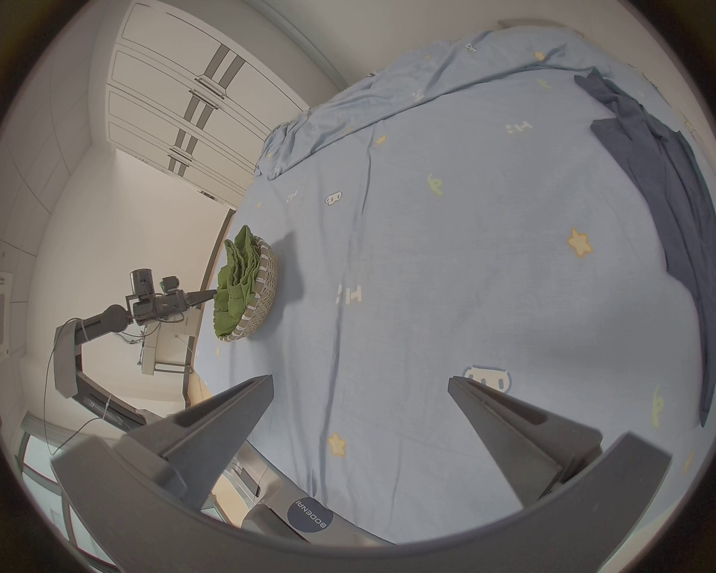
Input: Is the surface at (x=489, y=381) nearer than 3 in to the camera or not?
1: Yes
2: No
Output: 2
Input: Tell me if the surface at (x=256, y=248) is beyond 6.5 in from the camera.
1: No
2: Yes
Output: 2
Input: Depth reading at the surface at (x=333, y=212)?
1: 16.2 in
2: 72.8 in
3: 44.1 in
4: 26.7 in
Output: 1
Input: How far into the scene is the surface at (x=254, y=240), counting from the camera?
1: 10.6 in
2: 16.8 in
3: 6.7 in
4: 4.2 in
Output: 2
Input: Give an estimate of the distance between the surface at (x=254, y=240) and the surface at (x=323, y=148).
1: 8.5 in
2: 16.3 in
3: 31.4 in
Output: 2
